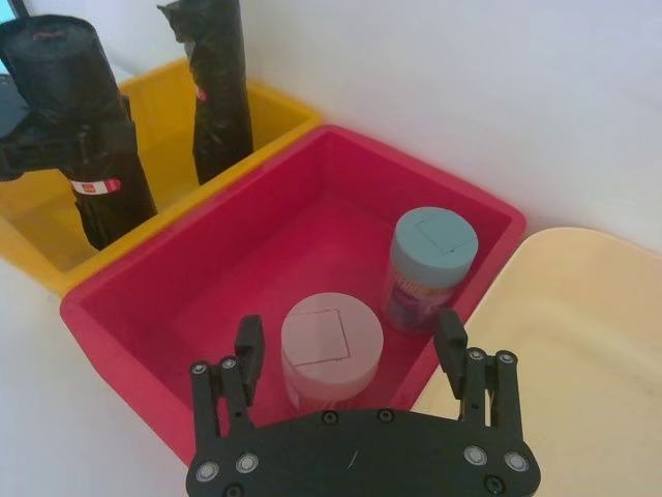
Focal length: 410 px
depth from camera for the pink-lidded jar
In this image, the depth of the pink-lidded jar is roughly 18.8 centimeters.
Can the hand, opened 9.7 centimeters, get around the pink-lidded jar? (yes/no)
yes
